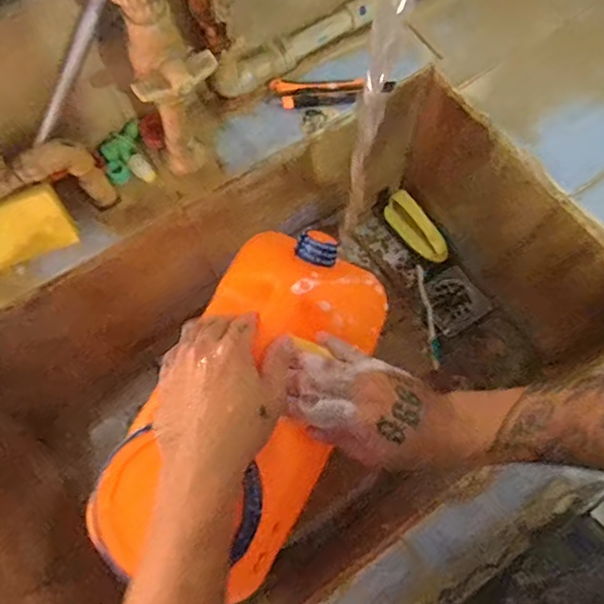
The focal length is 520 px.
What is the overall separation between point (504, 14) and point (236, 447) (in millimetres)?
736

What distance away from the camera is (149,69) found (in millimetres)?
463

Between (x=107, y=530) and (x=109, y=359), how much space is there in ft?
1.53

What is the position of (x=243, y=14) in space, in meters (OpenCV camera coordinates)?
(-0.069, -0.340, 0.614)

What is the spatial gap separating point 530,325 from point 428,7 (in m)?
0.48

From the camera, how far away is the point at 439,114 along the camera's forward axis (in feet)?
2.40

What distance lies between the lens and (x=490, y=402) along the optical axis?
0.44m

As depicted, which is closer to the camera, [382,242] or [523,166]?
[523,166]

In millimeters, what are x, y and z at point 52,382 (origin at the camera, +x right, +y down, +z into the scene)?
(-358, 115, 745)

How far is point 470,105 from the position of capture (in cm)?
67.1

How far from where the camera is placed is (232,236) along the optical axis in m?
0.72

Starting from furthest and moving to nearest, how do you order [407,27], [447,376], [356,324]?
[447,376]
[407,27]
[356,324]

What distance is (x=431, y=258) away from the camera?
86.9 cm

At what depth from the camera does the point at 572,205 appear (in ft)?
2.03

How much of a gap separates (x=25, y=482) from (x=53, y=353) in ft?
0.61

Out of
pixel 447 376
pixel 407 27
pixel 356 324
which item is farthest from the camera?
pixel 447 376

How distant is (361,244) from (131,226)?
416mm

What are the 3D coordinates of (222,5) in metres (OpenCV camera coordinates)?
(-0.079, -0.294, 0.515)

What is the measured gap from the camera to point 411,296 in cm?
86.6

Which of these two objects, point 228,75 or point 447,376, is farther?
point 447,376

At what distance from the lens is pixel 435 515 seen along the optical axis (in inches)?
19.69

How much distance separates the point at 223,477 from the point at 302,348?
5.96 inches

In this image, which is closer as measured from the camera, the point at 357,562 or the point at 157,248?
the point at 357,562
